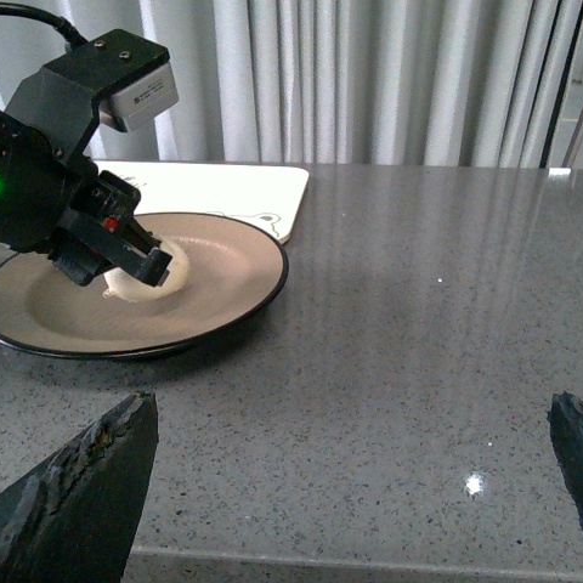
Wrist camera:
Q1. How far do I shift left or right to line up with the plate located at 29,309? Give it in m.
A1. left 0.202m

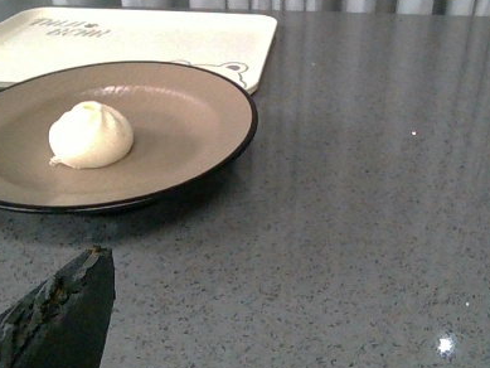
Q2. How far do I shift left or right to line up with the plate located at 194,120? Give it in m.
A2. left 0.068m

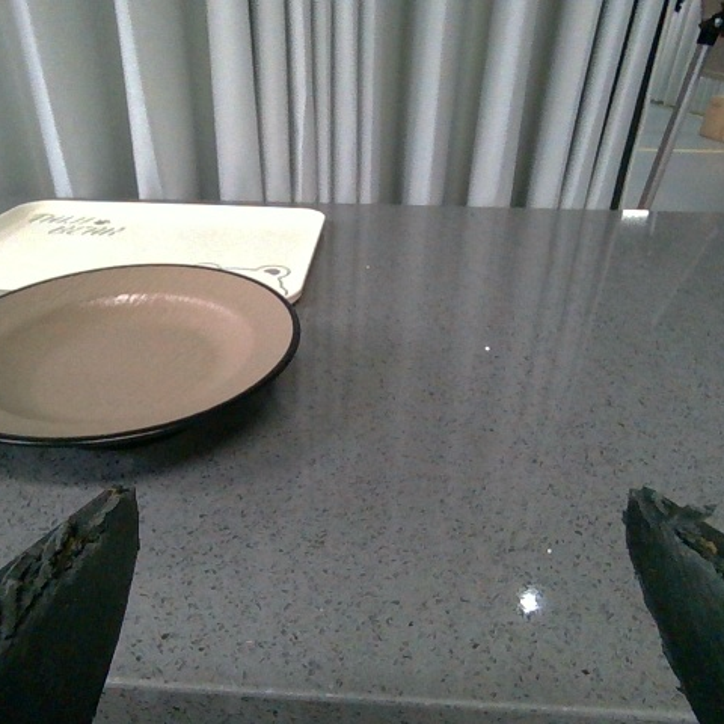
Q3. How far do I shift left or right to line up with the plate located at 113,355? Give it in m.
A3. left 0.149m

